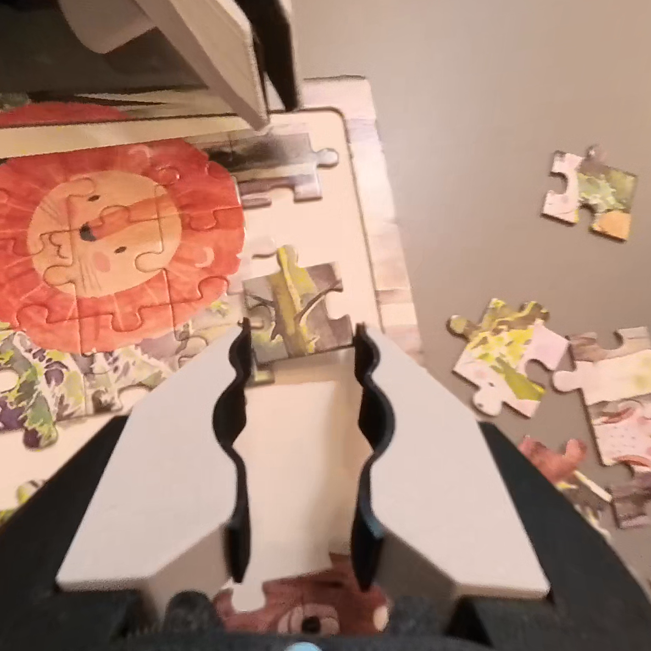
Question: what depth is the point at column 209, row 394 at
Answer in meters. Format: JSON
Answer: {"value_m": 0.097}

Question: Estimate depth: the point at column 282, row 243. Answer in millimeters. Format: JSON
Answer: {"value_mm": 168}

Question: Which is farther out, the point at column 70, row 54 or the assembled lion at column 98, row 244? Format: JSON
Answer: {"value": "point at column 70, row 54"}

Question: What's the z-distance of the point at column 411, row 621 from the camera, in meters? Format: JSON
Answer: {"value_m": 0.055}

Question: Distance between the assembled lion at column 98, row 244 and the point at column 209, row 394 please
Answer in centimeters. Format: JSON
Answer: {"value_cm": 9.6}

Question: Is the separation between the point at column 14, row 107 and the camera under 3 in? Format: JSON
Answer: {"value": false}

